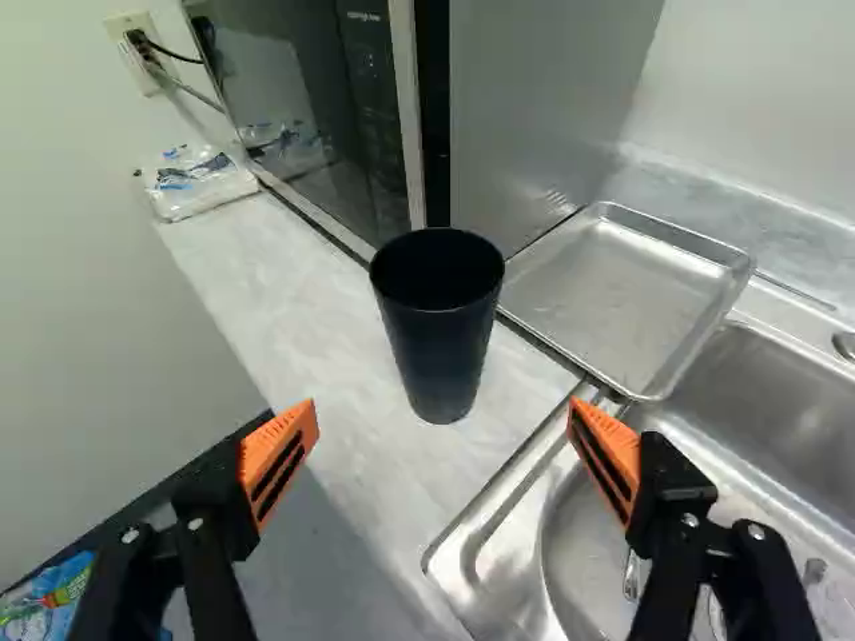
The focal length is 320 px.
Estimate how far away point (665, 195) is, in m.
0.490
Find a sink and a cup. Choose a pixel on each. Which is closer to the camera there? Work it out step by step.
Sink: at (787, 401), depth ≈ 39.6 cm
Cup: at (440, 335), depth ≈ 20.2 cm
Compare the depths: 20.2 < 39.6
Closer: cup
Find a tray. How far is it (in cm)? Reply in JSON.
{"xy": [621, 293], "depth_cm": 43.2}
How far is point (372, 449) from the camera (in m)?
0.308
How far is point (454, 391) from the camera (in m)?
0.269
